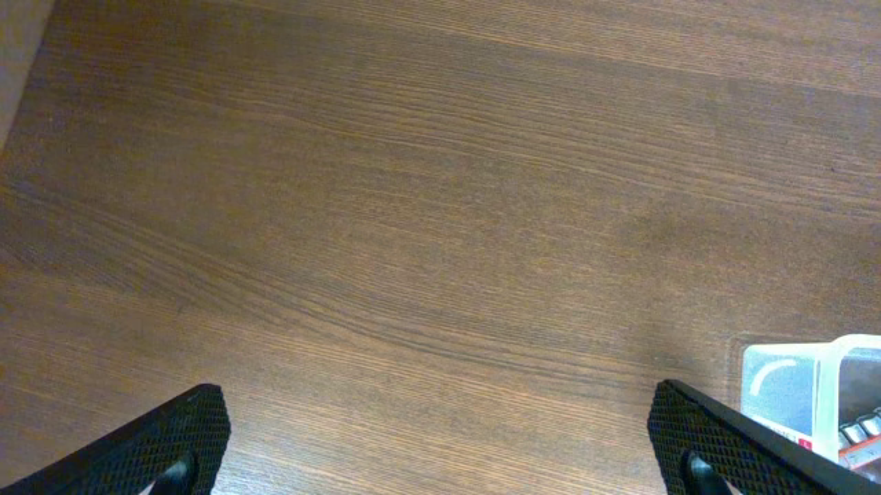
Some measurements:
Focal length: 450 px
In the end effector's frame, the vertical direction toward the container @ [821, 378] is down.
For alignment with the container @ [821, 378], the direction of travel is right.
